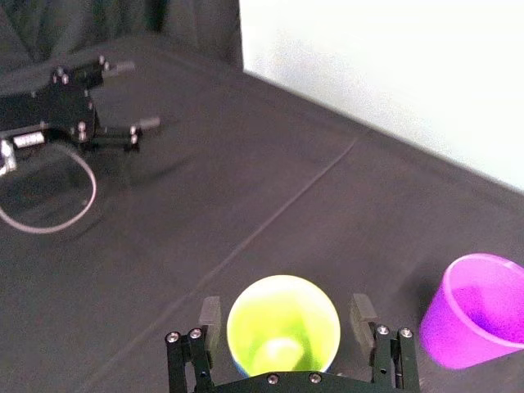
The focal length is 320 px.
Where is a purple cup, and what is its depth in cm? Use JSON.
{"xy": [476, 311], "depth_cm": 25.6}
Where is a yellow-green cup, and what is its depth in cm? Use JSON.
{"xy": [282, 328], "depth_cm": 22.8}
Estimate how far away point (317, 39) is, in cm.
74.9
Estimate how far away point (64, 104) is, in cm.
29.0
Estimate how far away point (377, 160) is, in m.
0.420
